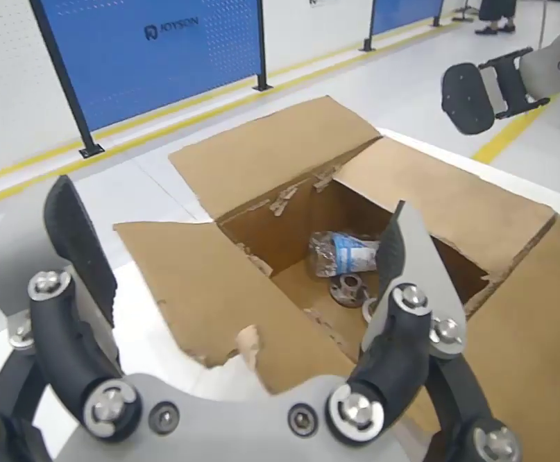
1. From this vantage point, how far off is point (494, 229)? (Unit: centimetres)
It's roughly 38.2 centimetres from the lens.
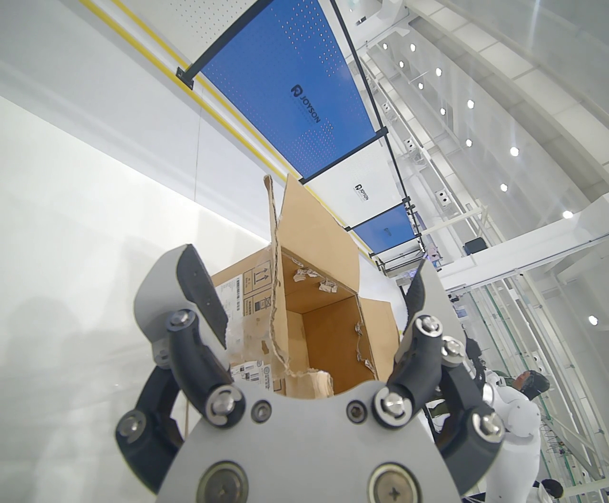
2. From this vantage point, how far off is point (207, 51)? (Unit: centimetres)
It's roughly 148.2 centimetres from the lens.
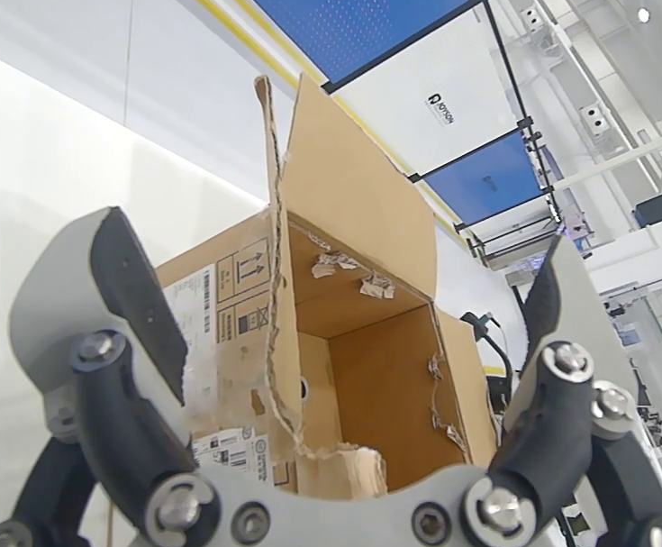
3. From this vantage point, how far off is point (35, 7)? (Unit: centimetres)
It's roughly 107.8 centimetres from the lens.
